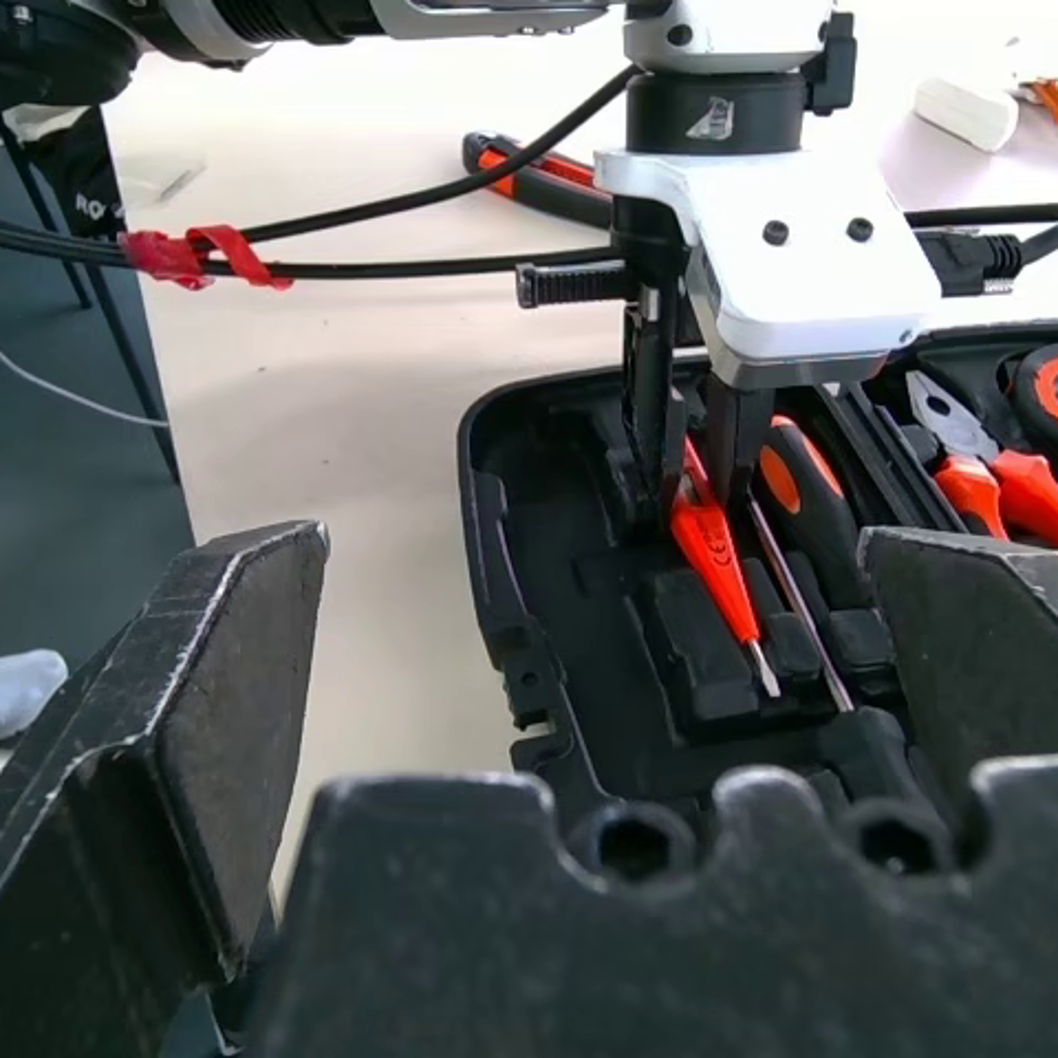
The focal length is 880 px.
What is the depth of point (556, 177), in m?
0.419
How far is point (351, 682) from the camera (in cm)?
25.9
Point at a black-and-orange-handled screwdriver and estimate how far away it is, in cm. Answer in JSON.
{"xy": [805, 501], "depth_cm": 28.1}
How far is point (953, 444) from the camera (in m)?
0.302
